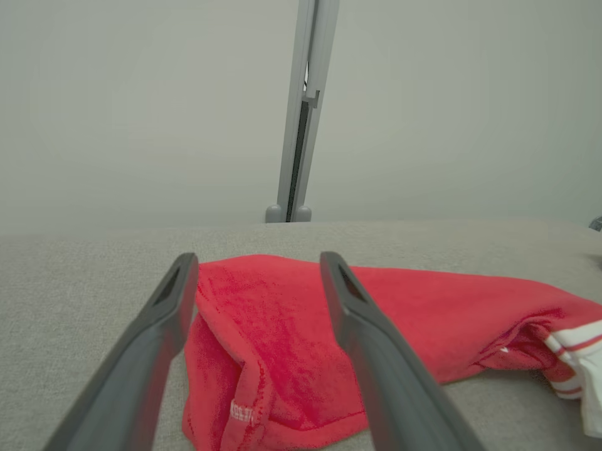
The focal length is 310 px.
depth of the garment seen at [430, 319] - 23.1 centimeters
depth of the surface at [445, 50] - 67.9 centimeters
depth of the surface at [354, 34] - 61.9 centimeters
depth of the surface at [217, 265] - 23.3 centimeters
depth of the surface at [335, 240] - 40.4 centimeters
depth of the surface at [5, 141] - 52.7 centimeters
